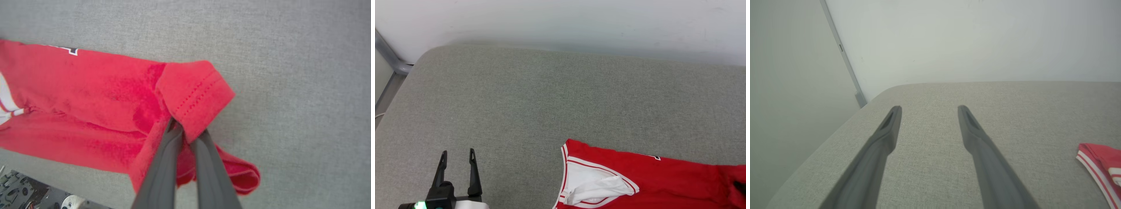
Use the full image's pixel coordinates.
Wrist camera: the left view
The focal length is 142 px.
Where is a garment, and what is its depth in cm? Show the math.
Pixel: (87, 87)
Endpoints: (106, 170), (118, 55)
Apparent span = sqrt((118 - 106)^2 + (170 - 55)^2) = 116 px
Real span ≈ 13.9 cm
Distance from the camera = focal length * real span / apparent span = 142 * 13.9 / 116 = 17.0 cm
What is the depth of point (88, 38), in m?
0.176
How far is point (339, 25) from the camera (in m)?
0.144
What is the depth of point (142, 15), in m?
0.169
